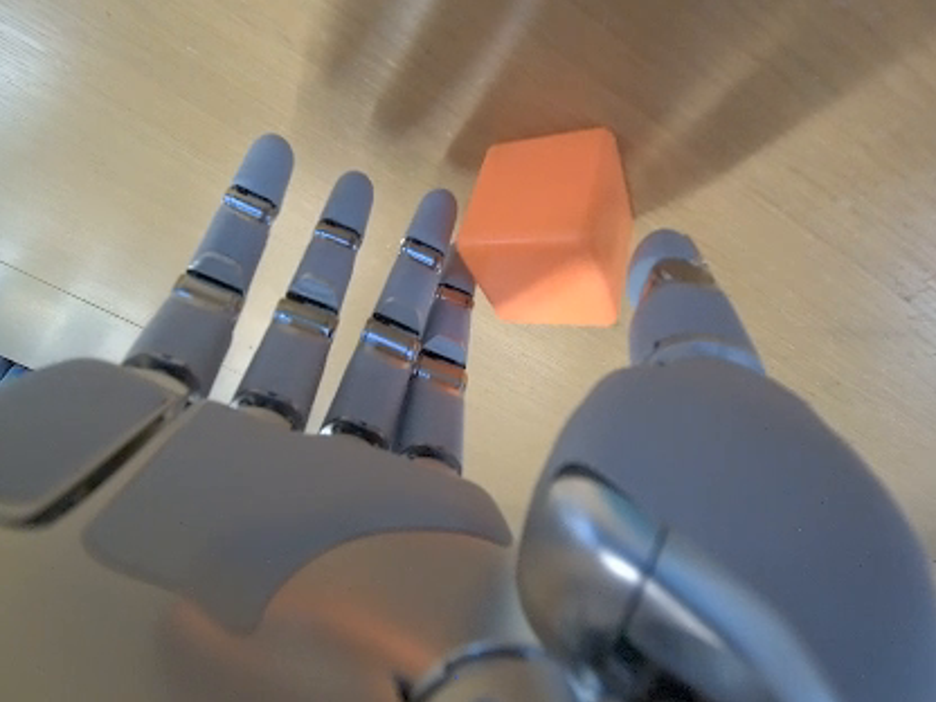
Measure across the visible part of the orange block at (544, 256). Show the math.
Actual span ≈ 5.5 cm
Edges: (544, 138), (544, 322)
Span in pixels = 322 − 138 = 184 px
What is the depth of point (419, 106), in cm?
17.6
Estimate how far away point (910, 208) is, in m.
0.15
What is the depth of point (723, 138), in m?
0.15
